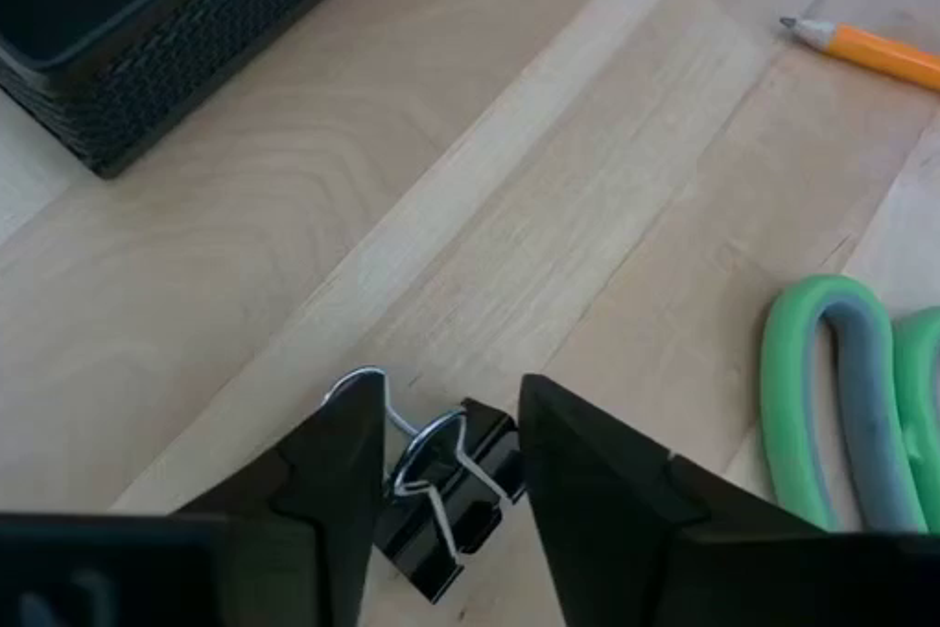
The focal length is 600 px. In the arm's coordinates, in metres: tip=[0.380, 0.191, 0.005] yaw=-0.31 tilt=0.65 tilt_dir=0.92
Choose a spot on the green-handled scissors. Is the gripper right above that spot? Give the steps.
Green-handled scissors: at (874, 399)
Where the gripper would land: (428, 411)
Offset right in the image ≈ 0.106 m
Offset up in the image ≈ 0.003 m
Image right, in the arm's axes = (cos(yaw), sin(yaw)) = (cos(-0.31), sin(-0.31)) = (0.952, -0.305)
Image up, in the arm's axes = (-sin(yaw), cos(yaw)) = (0.305, 0.952)
Move = offset right × image right + offset up × image up = 0.106 × (0.952, -0.305) + 0.003 × (0.305, 0.952) = (0.102, -0.029) m
Goal = tip + move = (0.380, 0.191) + (0.102, -0.029) = (0.482, 0.162) m
Length of the move = √(0.102² + (-0.029)²) = 0.106 m
Lined up (within 0.02 m)? 0.106 ≥ 0.02, so no
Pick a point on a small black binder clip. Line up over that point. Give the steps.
Small black binder clip: at (446, 515)
Where the gripper would land: (428, 411)
Offset right in the image ≈ 0.003 m
Offset up in the image ≈ -0.020 m
Image right, in the arm's axes = (cos(yaw), sin(yaw)) = (cos(-0.31), sin(-0.31)) = (0.952, -0.305)
Image up, in the arm's axes = (-sin(yaw), cos(yaw)) = (0.305, 0.952)
Move = offset right × image right + offset up × image up = 0.003 × (0.952, -0.305) + (-0.020) × (0.305, 0.952) = (-0.003, -0.020) m
Goal = tip + move = (0.380, 0.191) + (-0.003, -0.020) = (0.377, 0.171) m
Length of the move = √((-0.003)² + (-0.020)²) = 0.02022 m
Already lined up (within 0.02 m)? 0.02022 ≥ 0.02, so no
